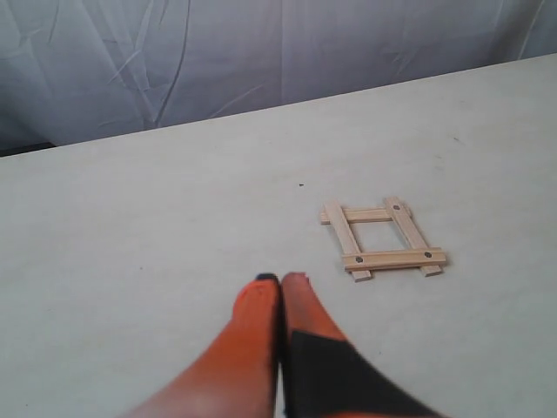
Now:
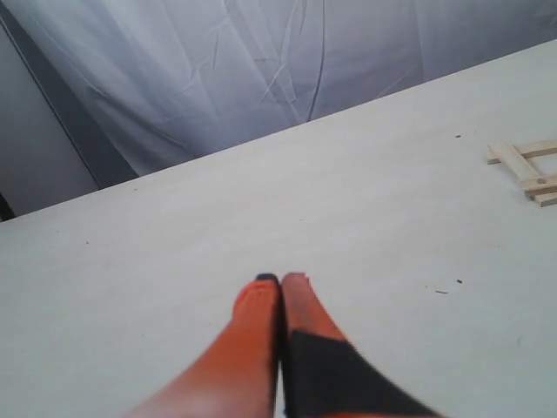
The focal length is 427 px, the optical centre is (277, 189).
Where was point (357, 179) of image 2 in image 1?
[203, 222]
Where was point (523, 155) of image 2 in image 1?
[349, 222]
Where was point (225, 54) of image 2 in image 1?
[67, 27]
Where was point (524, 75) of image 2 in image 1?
[363, 122]
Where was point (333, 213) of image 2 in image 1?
[175, 265]
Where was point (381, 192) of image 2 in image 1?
[225, 242]
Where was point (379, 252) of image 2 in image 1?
[214, 321]
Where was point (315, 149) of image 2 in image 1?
[164, 170]
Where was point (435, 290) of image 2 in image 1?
hidden
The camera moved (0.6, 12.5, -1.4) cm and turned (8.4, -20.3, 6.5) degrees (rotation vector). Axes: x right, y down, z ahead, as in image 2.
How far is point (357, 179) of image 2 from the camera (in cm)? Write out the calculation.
In image 1: (203, 222)
Lens distortion: small
With the camera's turn undone = (203, 222) rotated by (-8.4, 20.3, -6.5) degrees = (364, 287)
Disparity in y = 287 − 179 = 108 px
Pixels from centre = 287 − 189 = 98 px
Depth = (focal length × move down − pixels from centre × move ahead) ÷ disparity = (427 × 12.5 − 98 × (-1.4)) ÷ 108 = (5337.5 − (-137.2)) ÷ 108 = 5474.7 ÷ 108 = 50.7 cm
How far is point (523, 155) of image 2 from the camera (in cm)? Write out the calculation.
In image 1: (349, 222)
Lens distortion: small
With the camera's turn undone = (349, 222) rotated by (-8.4, 20.3, -6.5) degrees = (534, 277)
Disparity in y = 277 − 155 = 122 px
Pixels from centre = 277 − 189 = 88 px
Depth = (focal length × move down − pixels from centre × move ahead) ÷ disparity = (427 × 12.5 − 88 × (-1.4)) ÷ 122 = (5337.5 − (-123.2)) ÷ 122 = 5460.7 ÷ 122 = 44.8 cm
